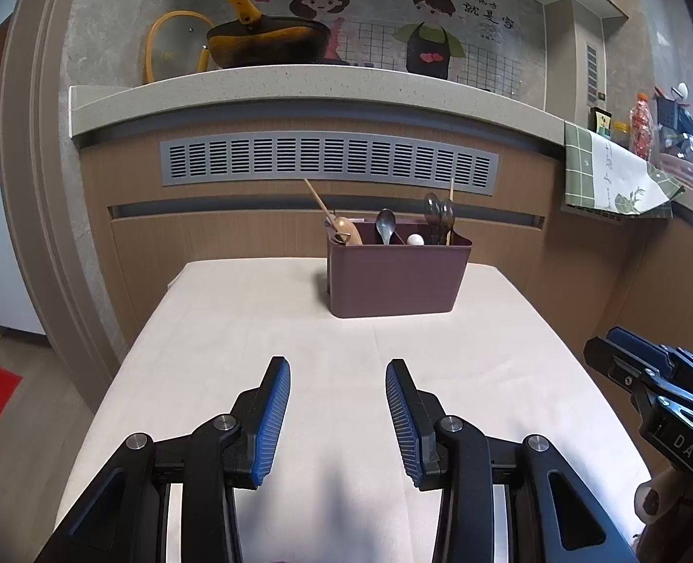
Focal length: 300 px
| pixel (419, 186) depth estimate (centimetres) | 49 |
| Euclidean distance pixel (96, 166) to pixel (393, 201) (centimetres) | 57 |
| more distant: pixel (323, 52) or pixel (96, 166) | pixel (323, 52) |
